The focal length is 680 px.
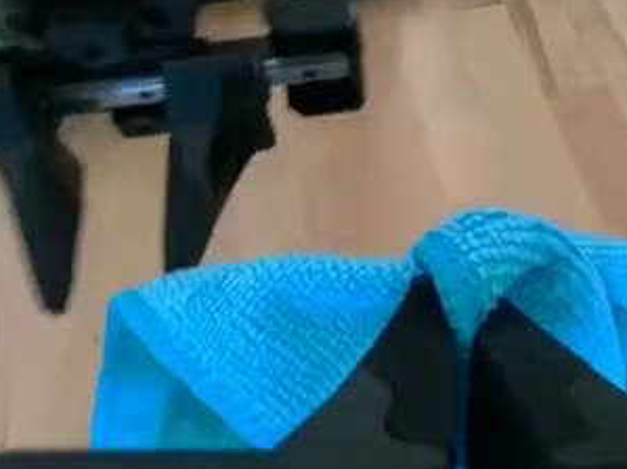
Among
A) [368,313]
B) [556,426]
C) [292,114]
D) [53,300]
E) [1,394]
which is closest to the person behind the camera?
[556,426]

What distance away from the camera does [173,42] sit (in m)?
0.249

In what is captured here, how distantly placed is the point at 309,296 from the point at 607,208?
14.95 inches

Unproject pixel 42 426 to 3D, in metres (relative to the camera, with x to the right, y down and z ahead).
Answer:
(-0.154, 0.110, 0.415)

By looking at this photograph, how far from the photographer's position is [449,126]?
1.600 feet

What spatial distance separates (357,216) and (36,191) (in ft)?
0.834

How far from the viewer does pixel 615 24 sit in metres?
0.518

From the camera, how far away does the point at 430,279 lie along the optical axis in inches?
3.95

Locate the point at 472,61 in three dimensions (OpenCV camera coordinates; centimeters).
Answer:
(12.6, -13.6, 51.8)

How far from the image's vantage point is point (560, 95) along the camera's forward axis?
1.601 ft

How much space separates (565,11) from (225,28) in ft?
0.928

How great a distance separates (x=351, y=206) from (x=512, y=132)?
13.0cm

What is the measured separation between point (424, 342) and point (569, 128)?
0.437 m

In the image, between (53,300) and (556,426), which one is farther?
(53,300)

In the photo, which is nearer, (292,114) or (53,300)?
(53,300)

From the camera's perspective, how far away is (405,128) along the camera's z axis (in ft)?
1.615

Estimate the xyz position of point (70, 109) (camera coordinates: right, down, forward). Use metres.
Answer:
(-0.089, -0.047, 0.263)

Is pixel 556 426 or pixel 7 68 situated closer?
pixel 556 426

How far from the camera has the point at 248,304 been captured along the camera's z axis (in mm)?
113

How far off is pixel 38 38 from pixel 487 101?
13.28 inches

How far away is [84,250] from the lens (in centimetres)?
47.7

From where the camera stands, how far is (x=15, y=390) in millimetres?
429

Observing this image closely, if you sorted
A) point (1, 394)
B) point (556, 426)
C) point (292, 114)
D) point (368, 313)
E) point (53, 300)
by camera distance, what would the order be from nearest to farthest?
point (556, 426) → point (368, 313) → point (53, 300) → point (1, 394) → point (292, 114)
